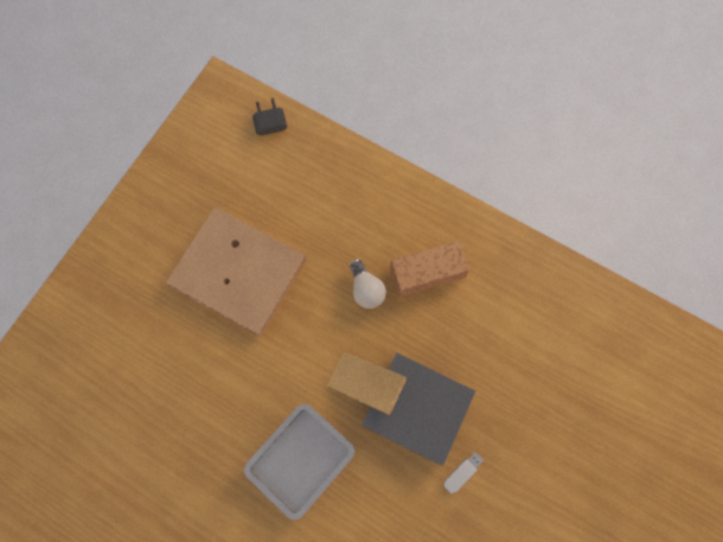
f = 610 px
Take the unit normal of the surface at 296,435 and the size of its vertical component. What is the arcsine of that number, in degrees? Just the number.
90
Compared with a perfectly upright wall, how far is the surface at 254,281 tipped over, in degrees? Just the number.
90
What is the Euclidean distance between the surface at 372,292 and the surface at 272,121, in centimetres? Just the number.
25
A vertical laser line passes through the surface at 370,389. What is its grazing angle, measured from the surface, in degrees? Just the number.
61
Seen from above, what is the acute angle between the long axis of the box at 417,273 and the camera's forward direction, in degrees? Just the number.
73
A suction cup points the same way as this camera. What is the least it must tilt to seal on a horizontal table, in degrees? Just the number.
16
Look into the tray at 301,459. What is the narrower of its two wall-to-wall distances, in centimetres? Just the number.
7
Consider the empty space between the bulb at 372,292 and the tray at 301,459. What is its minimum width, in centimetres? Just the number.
12
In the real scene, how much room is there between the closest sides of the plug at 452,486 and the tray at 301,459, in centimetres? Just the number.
10
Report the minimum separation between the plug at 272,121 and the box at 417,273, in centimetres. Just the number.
21
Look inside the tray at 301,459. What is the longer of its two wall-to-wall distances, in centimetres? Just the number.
8
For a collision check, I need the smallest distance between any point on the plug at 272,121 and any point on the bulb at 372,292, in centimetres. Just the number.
19
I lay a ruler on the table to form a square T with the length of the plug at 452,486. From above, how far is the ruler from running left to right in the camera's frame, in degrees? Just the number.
46
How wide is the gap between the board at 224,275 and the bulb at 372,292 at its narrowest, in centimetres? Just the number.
5
